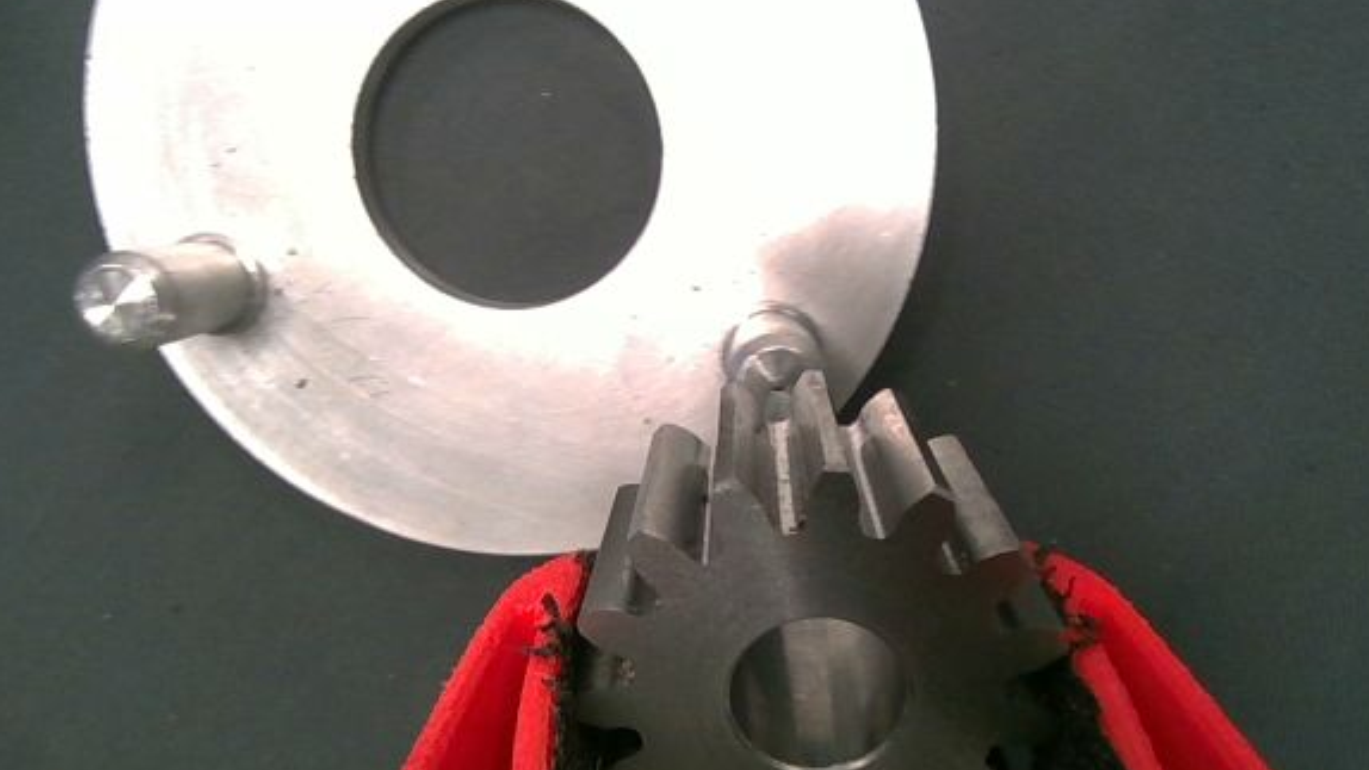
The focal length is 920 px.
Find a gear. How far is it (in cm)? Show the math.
Pixel: (816, 613)
Edge pixels: (594, 568), (1023, 696)
Size in pixels = √((1023 − 594)² + (696 − 568)²) = 448 px
Physical size ≈ 3.8 cm
Distance = focal length × physical size ÷ size in pixels = 920 × 3.8 ÷ 448 = 7.8 cm
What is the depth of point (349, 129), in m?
0.146
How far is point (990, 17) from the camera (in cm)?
14.7
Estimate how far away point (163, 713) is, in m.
0.173
